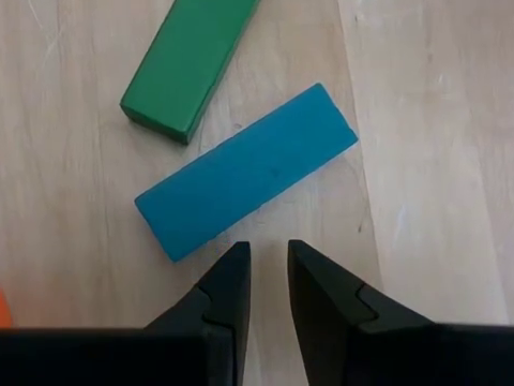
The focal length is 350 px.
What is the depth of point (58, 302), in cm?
11.3
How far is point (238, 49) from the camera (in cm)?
12.8
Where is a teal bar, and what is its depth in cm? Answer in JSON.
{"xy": [246, 169], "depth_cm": 11.1}
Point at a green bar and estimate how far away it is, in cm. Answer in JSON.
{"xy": [190, 65], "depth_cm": 11.2}
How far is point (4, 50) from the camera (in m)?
0.120
